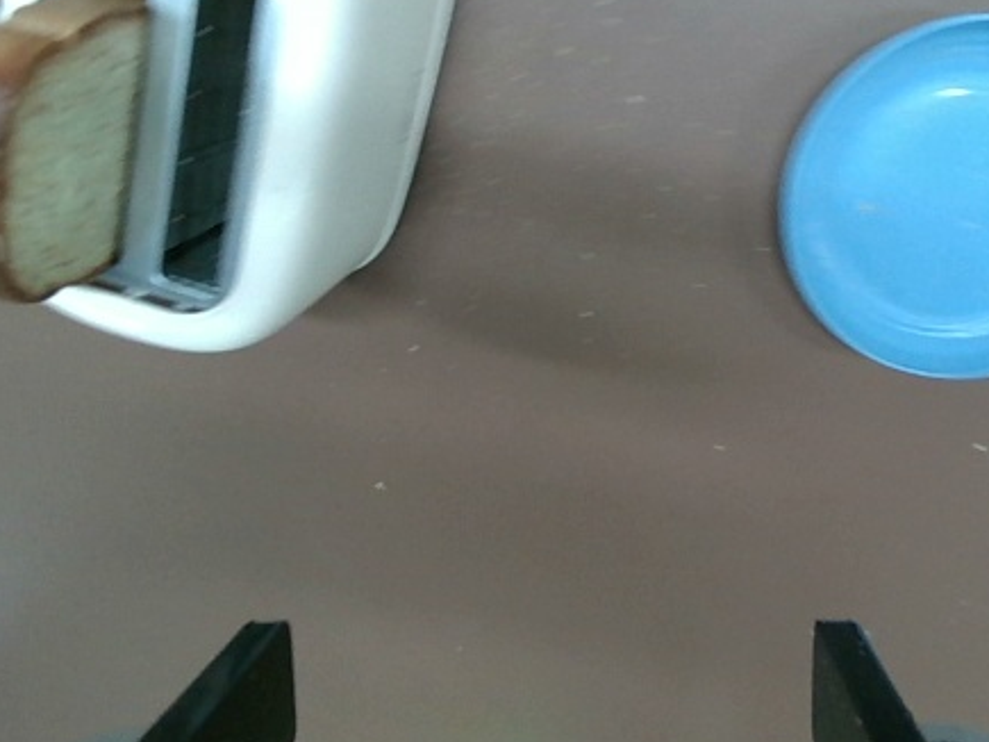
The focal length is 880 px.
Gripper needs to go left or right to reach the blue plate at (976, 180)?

right

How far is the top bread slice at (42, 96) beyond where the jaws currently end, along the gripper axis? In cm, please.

13cm

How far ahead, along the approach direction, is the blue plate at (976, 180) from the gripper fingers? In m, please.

0.33m

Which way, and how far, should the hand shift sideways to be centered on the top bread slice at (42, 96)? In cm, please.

left: 17cm

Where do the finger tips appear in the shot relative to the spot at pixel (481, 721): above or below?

above

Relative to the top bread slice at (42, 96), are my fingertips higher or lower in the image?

lower

